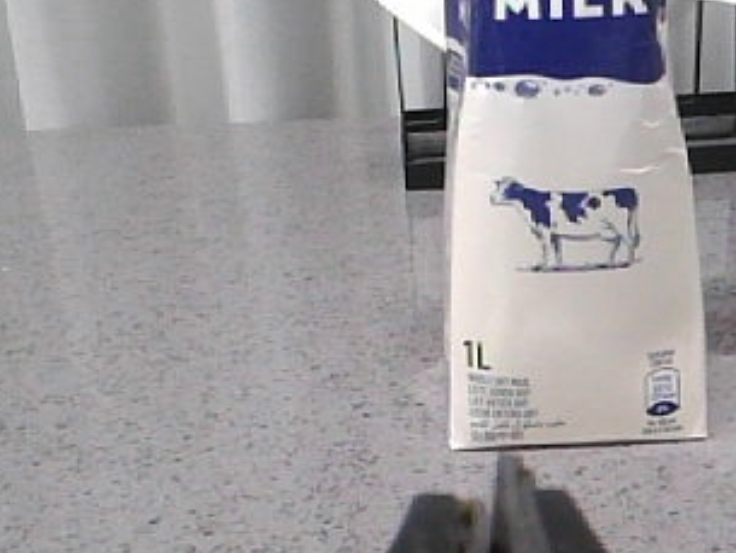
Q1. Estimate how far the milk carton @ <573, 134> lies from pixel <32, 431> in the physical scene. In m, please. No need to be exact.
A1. About 0.20 m

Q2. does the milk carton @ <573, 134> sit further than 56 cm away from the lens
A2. No

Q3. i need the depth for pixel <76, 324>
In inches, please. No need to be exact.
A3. About 18 in

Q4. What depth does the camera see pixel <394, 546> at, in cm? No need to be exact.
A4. About 11 cm

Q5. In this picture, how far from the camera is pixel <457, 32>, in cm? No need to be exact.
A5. About 31 cm

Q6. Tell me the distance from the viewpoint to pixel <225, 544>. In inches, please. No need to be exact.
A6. About 12 in

